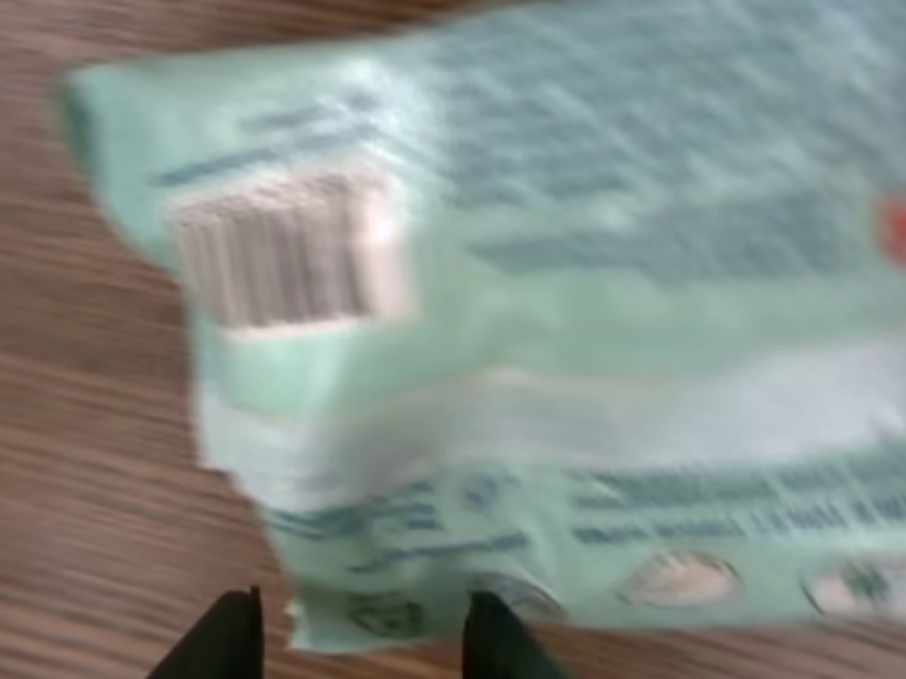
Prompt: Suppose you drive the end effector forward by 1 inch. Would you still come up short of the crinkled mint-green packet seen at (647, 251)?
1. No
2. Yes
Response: 1

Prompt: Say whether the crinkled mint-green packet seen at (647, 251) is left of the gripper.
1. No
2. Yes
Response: 1

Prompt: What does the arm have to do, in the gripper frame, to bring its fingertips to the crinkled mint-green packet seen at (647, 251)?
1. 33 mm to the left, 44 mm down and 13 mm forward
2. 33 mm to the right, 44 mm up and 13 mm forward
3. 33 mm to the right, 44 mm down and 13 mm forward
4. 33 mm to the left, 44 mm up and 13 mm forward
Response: 2

